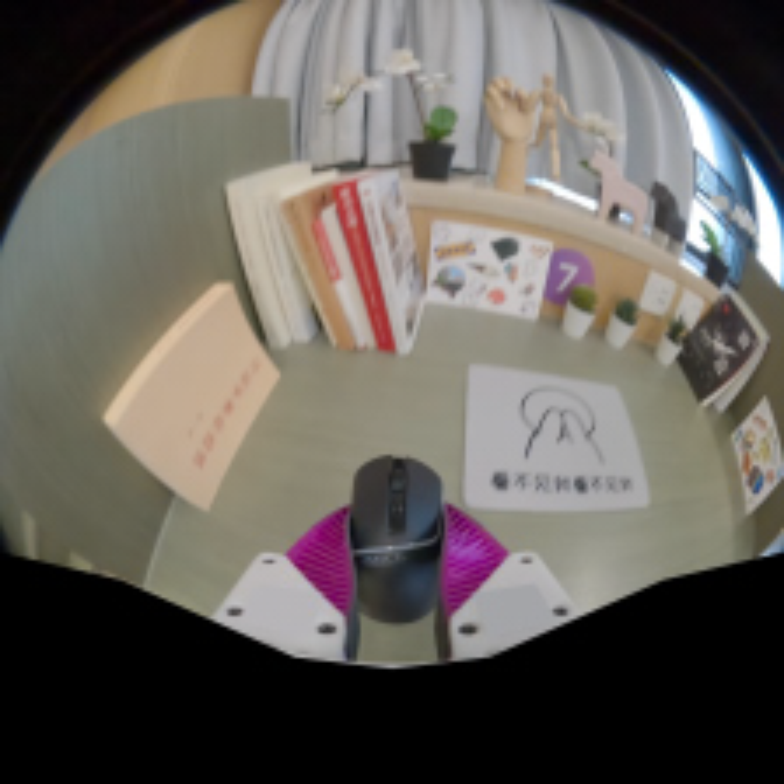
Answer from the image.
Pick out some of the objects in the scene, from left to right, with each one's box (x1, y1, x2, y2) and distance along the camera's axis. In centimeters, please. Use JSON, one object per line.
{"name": "beige book", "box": [105, 284, 280, 511], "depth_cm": 26.0}
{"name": "beige book", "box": [280, 172, 357, 350], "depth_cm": 28.7}
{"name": "red and white book", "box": [312, 217, 368, 350], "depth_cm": 33.5}
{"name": "red and white book", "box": [322, 203, 374, 350], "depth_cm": 31.0}
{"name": "red and white book", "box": [332, 172, 396, 354], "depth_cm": 28.8}
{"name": "red and white book", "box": [357, 168, 427, 354], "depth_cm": 30.9}
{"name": "sticker sheet", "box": [427, 220, 553, 318], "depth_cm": 46.7}
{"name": "white mouse pad", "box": [462, 364, 651, 511], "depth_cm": 32.7}
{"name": "small potted plant", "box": [564, 287, 598, 340], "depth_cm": 44.6}
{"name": "small potted plant", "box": [606, 298, 640, 350], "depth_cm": 42.5}

